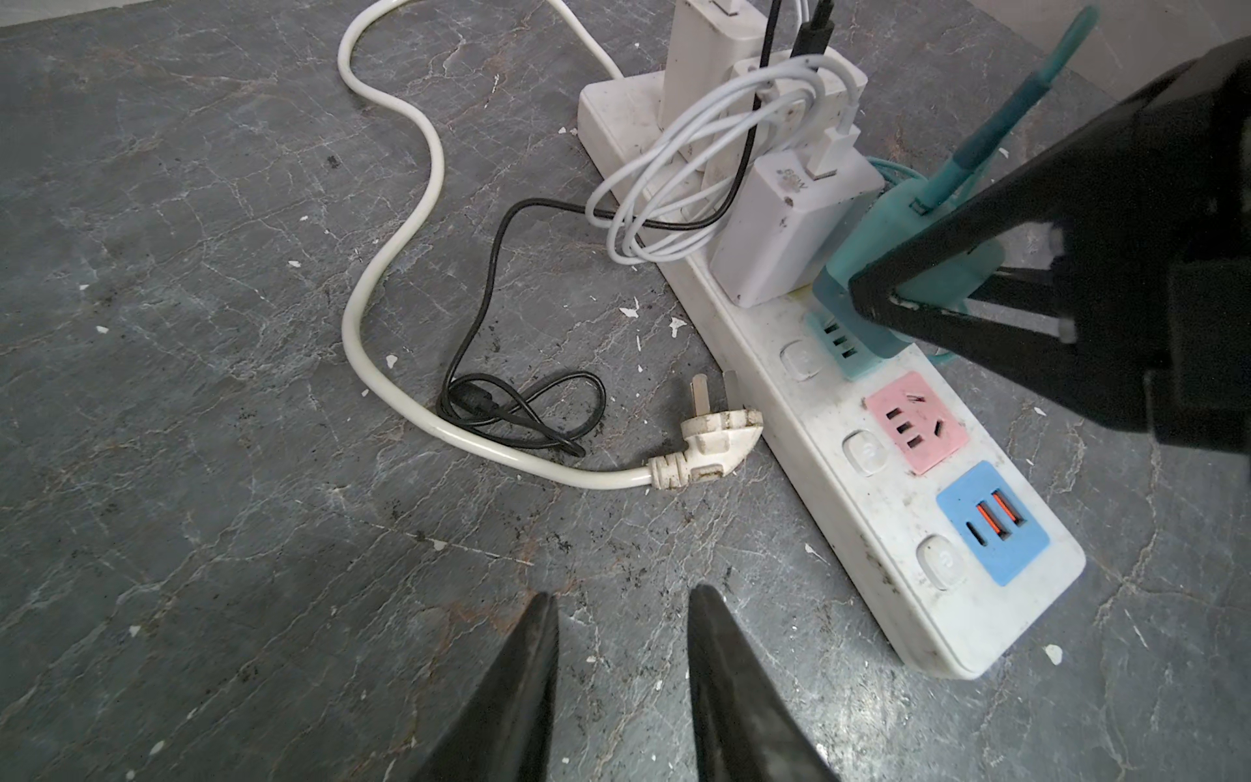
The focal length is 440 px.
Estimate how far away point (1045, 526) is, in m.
0.17
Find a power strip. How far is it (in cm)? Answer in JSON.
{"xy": [953, 547], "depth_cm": 16.3}
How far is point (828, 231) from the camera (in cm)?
17.3
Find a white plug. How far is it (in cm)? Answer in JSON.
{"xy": [718, 435], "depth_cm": 17.4}
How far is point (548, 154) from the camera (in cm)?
26.4
